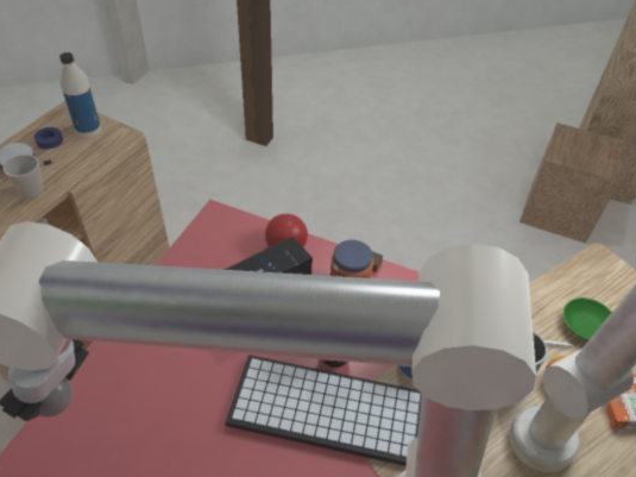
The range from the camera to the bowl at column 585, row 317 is 112 cm.
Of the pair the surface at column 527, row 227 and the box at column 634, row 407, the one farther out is the surface at column 527, row 227.
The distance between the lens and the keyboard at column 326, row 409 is 95 cm.
